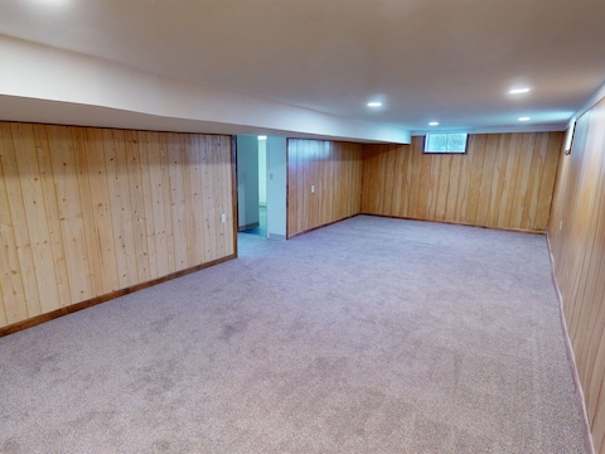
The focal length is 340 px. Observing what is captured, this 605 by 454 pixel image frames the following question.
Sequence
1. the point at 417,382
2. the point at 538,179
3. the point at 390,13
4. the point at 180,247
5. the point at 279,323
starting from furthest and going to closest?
the point at 538,179, the point at 180,247, the point at 279,323, the point at 417,382, the point at 390,13

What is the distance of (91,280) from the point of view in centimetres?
339

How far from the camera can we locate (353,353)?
2.69 metres

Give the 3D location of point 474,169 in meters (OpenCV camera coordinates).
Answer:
(3.74, -1.26, 7.64)

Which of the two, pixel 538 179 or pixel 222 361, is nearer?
pixel 222 361

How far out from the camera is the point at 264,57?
6.62 feet

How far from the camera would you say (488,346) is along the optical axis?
113 inches

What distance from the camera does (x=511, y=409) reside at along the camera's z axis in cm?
216

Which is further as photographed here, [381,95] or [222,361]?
[381,95]

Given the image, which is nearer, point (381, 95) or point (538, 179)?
point (381, 95)

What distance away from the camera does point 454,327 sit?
3181 millimetres

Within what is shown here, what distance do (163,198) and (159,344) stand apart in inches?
75.9

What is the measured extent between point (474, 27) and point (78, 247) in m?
3.67

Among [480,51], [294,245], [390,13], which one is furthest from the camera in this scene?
[294,245]

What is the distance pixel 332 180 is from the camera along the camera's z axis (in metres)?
7.51

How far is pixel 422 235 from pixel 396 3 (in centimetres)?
592

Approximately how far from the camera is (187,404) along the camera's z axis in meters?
2.07

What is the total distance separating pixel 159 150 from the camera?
3868mm

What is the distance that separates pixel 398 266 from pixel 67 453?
13.6 ft

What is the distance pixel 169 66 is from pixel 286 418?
2.35 metres

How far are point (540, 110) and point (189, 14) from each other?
4684 mm

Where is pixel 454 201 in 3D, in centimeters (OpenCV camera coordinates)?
(343, -59, 793)

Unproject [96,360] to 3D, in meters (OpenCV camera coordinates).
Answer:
(-1.59, 1.02, 2.47)
